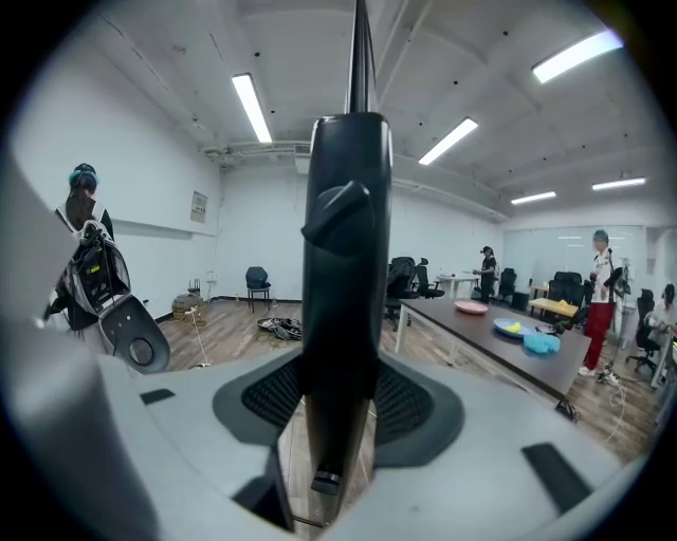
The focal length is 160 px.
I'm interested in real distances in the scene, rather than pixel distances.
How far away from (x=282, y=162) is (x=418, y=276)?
3.95 m

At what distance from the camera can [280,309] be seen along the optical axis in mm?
2962

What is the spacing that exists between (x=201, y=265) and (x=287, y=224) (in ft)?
6.51

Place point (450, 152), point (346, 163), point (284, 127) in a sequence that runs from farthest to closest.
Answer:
point (450, 152)
point (284, 127)
point (346, 163)

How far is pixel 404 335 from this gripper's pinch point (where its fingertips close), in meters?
1.42

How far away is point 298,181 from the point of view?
316.0cm

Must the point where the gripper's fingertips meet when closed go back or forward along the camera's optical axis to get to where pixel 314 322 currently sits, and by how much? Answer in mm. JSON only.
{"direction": "back", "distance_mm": 29}

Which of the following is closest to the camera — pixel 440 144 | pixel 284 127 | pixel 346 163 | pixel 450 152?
pixel 346 163

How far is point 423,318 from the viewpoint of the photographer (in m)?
0.98

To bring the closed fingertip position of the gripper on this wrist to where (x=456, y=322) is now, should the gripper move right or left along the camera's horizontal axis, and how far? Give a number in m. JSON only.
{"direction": "right", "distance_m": 0.697}

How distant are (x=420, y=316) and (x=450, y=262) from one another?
11.951 ft

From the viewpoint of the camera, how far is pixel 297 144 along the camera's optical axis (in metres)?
2.25

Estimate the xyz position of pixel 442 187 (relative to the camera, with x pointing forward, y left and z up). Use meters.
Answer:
(3.335, -2.541, 2.076)

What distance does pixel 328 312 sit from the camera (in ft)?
0.24

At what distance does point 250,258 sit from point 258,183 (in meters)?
1.67

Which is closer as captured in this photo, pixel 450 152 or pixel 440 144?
pixel 440 144

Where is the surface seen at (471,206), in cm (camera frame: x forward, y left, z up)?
(356.1, -364.2, 179.0)

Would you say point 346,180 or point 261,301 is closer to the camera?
point 346,180

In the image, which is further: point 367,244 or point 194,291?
point 194,291

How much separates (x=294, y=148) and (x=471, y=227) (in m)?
4.87

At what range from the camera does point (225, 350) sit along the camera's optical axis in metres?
1.47

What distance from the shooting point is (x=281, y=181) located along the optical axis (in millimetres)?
3107

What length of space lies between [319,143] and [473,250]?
5.42 meters

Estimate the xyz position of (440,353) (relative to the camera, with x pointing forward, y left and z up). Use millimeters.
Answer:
(1677, -1245, -1043)

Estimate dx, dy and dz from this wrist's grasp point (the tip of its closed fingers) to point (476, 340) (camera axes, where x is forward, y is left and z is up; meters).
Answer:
(0.469, -0.639, -0.276)

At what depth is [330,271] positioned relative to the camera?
71 millimetres

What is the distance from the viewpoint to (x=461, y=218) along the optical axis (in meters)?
3.71
